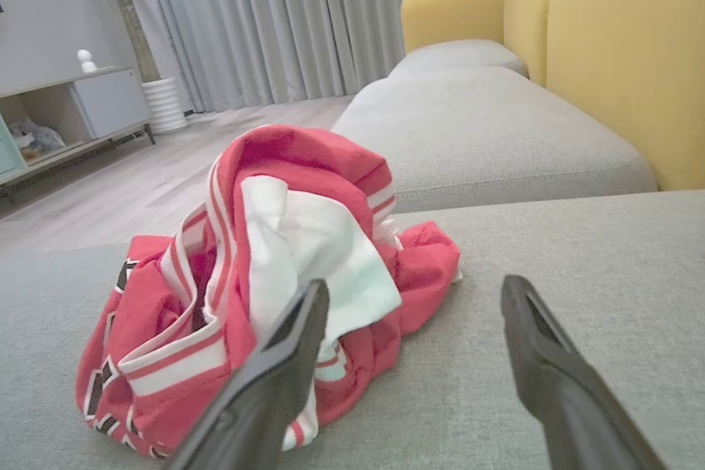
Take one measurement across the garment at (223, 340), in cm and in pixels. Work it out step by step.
Actual span ≈ 19.7 cm
Edges: (120, 441), (391, 178)
Span in the image = √((391 − 120)² + (441 − 178)²) = 378 px
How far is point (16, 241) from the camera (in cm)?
162.4
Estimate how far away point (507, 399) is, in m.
0.208
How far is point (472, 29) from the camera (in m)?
2.567
